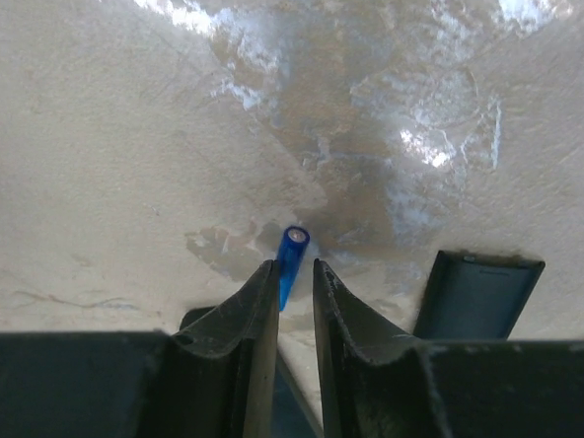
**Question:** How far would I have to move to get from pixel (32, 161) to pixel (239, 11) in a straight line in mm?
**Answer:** 100 mm

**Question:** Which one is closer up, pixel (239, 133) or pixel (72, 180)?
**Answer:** Pixel (239, 133)

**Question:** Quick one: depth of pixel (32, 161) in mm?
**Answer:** 147 mm

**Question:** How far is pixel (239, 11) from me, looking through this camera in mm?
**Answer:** 106 mm

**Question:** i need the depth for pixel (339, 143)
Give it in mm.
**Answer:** 126 mm

